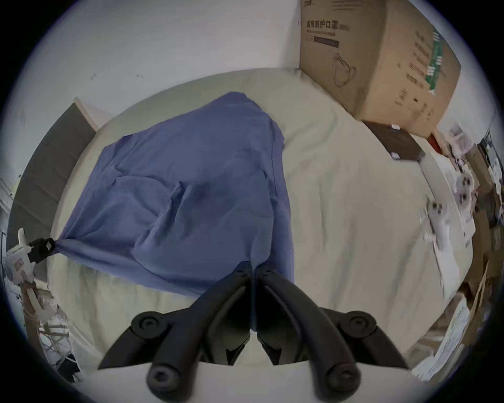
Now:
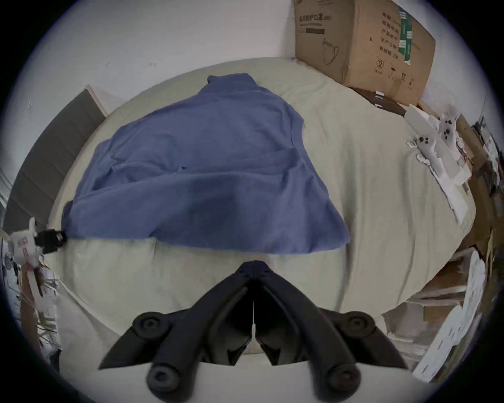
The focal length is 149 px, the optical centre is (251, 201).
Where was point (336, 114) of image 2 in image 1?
[344, 191]
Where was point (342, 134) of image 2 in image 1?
[344, 236]
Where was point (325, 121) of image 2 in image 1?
[327, 210]
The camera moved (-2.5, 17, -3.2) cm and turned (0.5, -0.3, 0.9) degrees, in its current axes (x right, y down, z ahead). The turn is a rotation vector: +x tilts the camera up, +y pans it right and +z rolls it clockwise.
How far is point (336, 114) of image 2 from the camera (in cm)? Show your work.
Same point in image 1: (344, 191)
Lens distortion: too large to triangulate
Estimated depth ≈ 25.3 cm
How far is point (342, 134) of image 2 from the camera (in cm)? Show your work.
Same point in image 1: (344, 236)
Lens distortion: too large to triangulate
Estimated depth ≈ 21.9 cm
